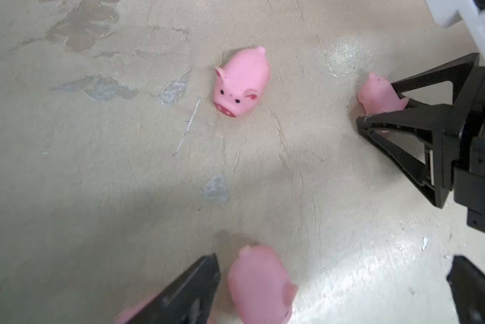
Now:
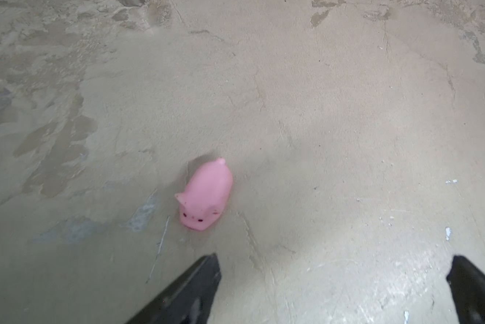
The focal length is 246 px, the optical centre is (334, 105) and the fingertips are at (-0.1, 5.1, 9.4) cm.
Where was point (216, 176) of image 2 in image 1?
[256, 62]
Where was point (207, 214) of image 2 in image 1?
[245, 95]
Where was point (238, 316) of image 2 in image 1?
[264, 207]
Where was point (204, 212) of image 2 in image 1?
[242, 92]
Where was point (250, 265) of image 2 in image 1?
[279, 163]
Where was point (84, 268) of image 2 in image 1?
[108, 129]
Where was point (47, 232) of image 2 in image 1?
[71, 84]
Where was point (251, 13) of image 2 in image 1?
out of view
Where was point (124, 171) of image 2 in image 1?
[156, 44]
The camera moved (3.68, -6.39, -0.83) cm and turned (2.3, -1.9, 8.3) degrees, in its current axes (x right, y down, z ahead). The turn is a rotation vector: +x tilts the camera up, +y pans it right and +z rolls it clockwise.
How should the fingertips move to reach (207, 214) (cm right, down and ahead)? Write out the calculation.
In image 1: (245, 95)
Lens distortion: small, but non-square pixels can throw off triangulation
Depth by eye ≈ 17.6 cm
Right of the camera ≈ -9.1 cm
Down from the camera ≈ 7.3 cm
From the fingertips = (right, down, depth) − fingertips = (-9.1, 7.3, 17.6) − (-0.1, 5.1, 9.4) = (-9.0, 2.2, 8.2) cm
Between the fingers? no
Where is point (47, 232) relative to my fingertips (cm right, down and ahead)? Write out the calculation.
In image 1: (71, 84)
Lens distortion: small, but non-square pixels can throw off triangulation
Depth by eye ≈ 16.7 cm
Right of the camera ≈ -19.6 cm
Down from the camera ≈ 8.2 cm
From the fingertips = (right, down, depth) − fingertips = (-19.6, 8.2, 16.7) − (-0.1, 5.1, 9.4) = (-19.5, 3.1, 7.3) cm
Between the fingers? no
